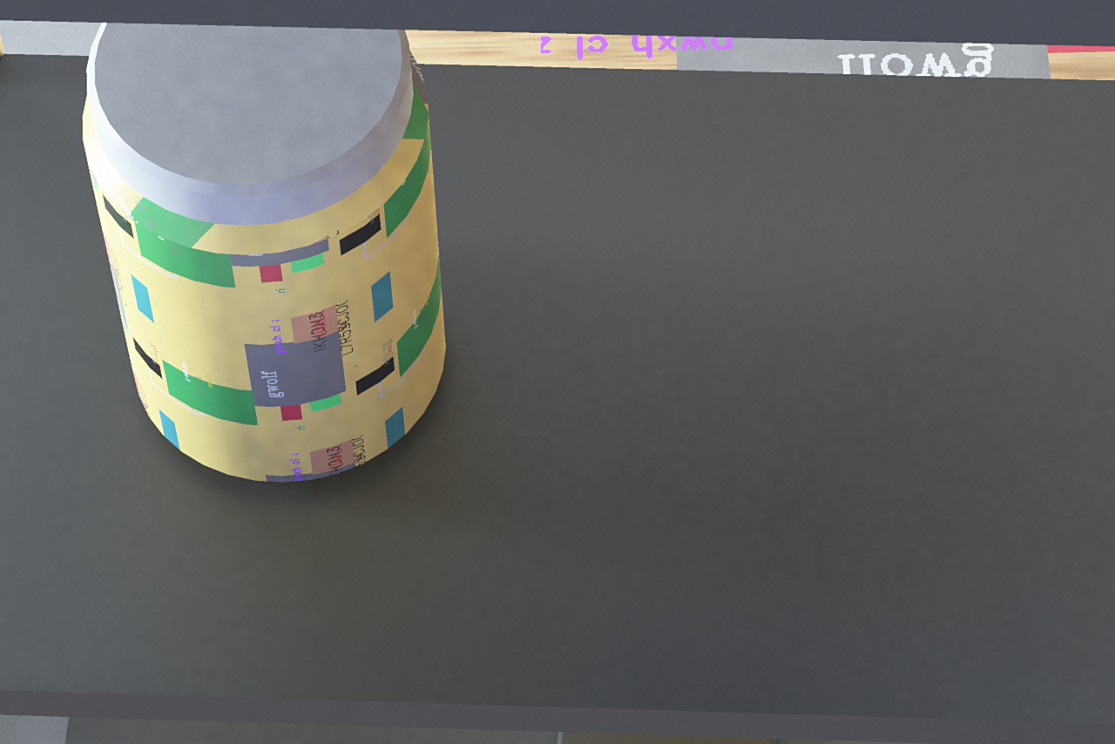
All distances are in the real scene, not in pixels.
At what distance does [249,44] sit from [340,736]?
0.401m

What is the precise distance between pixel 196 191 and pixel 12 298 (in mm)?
152

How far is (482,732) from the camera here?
3.666ft

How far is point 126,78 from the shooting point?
76.5cm

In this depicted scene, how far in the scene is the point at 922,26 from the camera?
23.28 inches

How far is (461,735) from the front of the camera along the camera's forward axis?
1117 mm

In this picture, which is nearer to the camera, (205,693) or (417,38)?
(205,693)

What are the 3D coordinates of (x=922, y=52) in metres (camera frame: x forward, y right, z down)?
(1.296, 0.144, -0.126)

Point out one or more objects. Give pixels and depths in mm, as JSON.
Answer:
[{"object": "jar", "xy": [269, 238], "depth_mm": 761}]

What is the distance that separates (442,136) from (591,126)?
4.2cm

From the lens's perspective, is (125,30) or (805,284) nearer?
(125,30)

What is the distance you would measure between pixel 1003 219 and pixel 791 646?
146mm

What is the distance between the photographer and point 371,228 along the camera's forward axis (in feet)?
2.532

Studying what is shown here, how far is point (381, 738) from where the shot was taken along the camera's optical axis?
1116mm

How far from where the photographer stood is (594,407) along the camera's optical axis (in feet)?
2.831

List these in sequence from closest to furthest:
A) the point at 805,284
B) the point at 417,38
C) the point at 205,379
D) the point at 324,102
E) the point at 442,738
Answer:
the point at 324,102, the point at 205,379, the point at 805,284, the point at 442,738, the point at 417,38

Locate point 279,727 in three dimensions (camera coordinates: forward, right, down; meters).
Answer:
(1.119, -0.095, 0.121)

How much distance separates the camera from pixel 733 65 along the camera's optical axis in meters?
1.294
